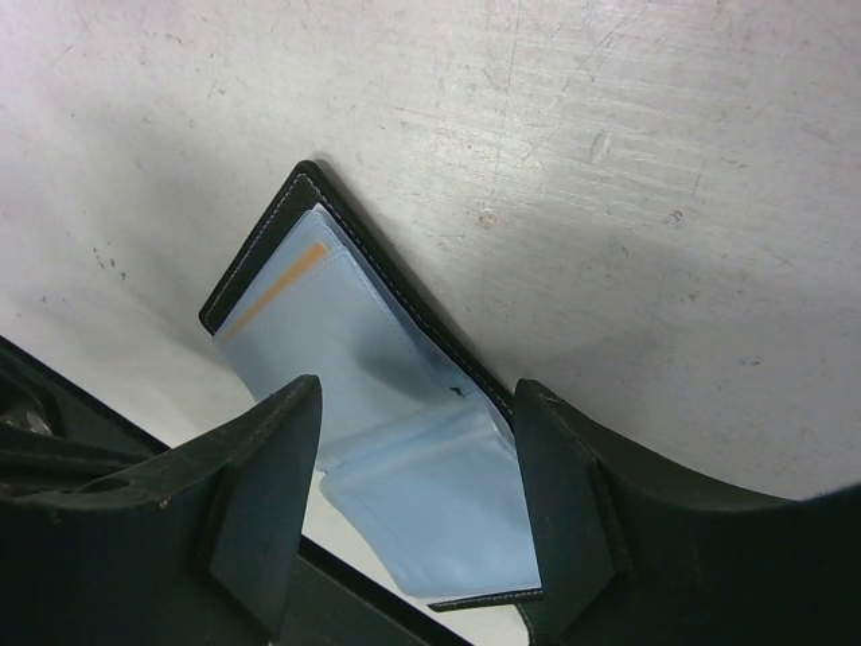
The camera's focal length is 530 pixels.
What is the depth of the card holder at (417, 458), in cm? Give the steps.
Real span ≈ 15.4 cm
Edge pixels: (248, 238), (539, 595)
Apparent span = √((539 - 248)² + (595 - 238)²) = 461 px
Distance from the camera = focal length · real span / apparent span = 530 · 15.4 / 461 = 17.7 cm
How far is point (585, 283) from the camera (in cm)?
12.5
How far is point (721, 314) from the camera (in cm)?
11.2
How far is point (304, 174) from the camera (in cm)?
14.2
